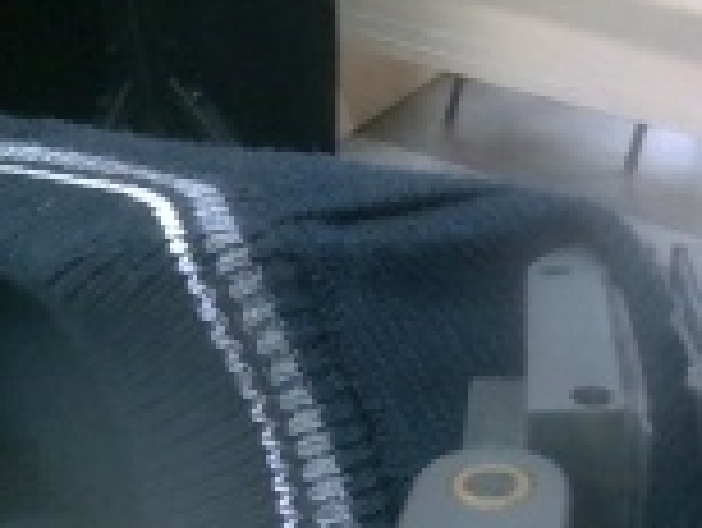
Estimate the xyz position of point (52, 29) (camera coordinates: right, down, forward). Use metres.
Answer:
(-0.421, -0.340, 1.556)

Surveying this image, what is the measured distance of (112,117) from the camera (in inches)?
65.93

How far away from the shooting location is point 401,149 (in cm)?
203.6

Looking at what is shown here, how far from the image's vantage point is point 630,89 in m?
1.521

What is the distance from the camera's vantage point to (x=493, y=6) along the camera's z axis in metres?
1.607

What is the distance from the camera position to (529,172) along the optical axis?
1923 millimetres

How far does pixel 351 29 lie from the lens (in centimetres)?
184.3

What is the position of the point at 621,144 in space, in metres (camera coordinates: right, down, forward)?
(0.551, -0.244, 1.974)

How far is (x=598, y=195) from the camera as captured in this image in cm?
182.8

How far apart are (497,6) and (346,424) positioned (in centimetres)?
156.2

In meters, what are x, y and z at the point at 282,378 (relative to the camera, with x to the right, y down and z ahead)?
(-0.007, 0.013, 0.119)

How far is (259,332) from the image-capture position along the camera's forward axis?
0.120m

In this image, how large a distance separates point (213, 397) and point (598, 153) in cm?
192.5

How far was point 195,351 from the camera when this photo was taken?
119 millimetres
